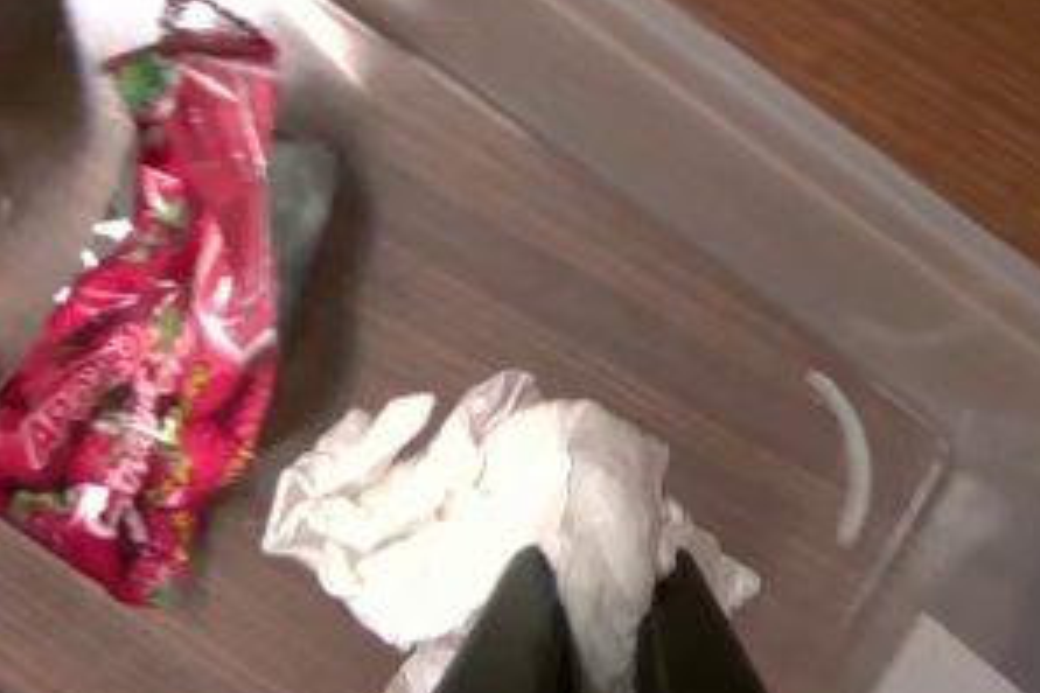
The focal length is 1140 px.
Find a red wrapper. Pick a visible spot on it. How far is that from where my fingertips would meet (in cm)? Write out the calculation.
Where the fingertips would meet: pixel (602, 606), depth ≈ 9.5 cm
Red wrapper: pixel (103, 446), depth ≈ 22.3 cm
Ahead = object depth - fingertip depth = 22.3 - 9.5 = 12.8 cm
Right of the fingertips ≈ -9.9 cm
Down from the fingertips ≈ 1.4 cm
Straight-line distance = √(ahead² + right² + down²) = √(12.8² + (-9.9)² + 1.4²) = 16.2 cm
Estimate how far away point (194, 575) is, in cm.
24.2
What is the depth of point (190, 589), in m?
0.242
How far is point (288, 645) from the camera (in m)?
0.243
